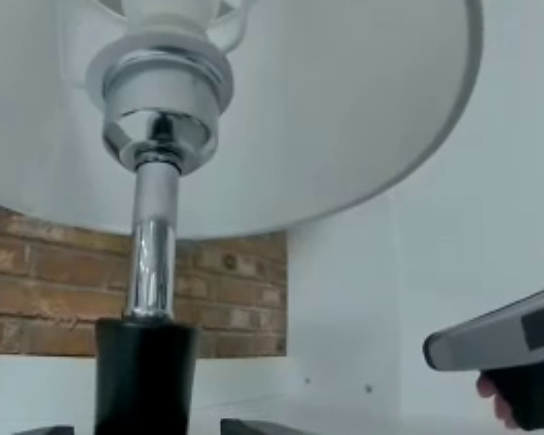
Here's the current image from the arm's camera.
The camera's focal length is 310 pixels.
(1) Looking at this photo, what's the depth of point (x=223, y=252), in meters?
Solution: Around 0.659 meters.
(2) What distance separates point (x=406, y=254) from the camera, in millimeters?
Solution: Around 573 millimeters.
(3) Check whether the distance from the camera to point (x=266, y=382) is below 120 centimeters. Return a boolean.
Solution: True
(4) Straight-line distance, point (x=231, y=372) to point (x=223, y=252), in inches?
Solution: Around 9.9 inches.
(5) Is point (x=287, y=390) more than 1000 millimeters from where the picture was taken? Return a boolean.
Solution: False
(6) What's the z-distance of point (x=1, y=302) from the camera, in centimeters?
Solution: Around 29.6 centimeters.
